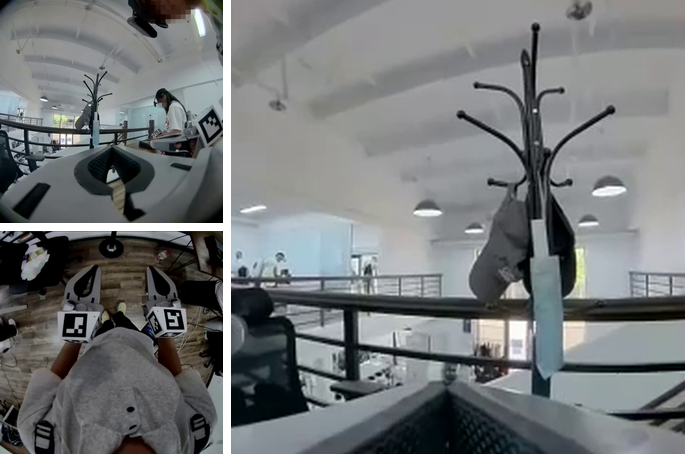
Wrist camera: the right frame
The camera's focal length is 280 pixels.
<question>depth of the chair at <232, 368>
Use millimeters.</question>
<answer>The chair at <232, 368> appears at a camera distance of 823 mm.</answer>
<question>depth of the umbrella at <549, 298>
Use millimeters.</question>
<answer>The umbrella at <549, 298> appears at a camera distance of 561 mm.</answer>
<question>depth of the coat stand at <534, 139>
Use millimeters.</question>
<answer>The coat stand at <534, 139> appears at a camera distance of 697 mm.</answer>
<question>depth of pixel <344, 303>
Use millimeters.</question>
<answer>Pixel <344, 303> appears at a camera distance of 1183 mm.</answer>
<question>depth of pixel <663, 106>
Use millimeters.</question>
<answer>Pixel <663, 106> appears at a camera distance of 3833 mm.</answer>
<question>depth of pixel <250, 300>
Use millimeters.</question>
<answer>Pixel <250, 300> appears at a camera distance of 1024 mm.</answer>
